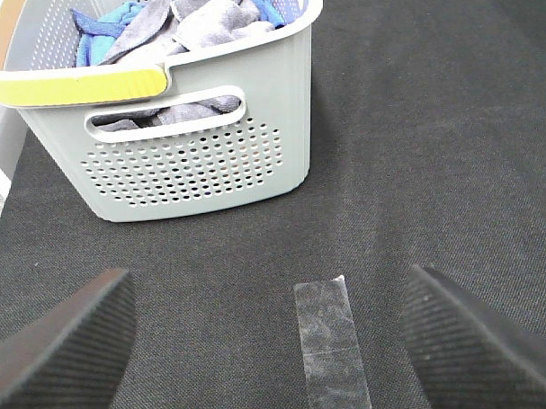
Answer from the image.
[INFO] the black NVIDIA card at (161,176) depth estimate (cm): Not in frame.
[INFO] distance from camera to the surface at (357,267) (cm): 40.4
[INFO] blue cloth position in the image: (94,31)
